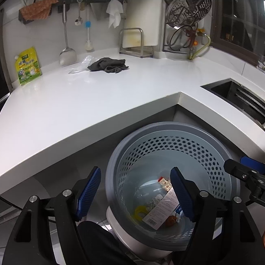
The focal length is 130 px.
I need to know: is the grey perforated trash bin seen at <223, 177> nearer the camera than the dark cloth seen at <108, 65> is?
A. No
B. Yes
B. Yes
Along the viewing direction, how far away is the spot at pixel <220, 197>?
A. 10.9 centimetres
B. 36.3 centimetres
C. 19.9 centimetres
C. 19.9 centimetres
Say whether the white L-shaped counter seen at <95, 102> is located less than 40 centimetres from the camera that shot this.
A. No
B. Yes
B. Yes
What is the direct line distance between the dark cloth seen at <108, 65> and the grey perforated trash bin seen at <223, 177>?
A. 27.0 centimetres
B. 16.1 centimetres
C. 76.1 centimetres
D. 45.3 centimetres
D. 45.3 centimetres
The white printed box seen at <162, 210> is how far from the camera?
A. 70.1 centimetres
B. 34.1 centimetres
B. 34.1 centimetres
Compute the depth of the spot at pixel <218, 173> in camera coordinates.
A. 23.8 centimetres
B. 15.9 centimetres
A. 23.8 centimetres
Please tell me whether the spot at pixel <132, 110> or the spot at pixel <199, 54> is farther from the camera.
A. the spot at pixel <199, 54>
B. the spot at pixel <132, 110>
A. the spot at pixel <199, 54>
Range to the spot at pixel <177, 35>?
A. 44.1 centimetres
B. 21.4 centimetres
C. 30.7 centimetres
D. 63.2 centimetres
A. 44.1 centimetres
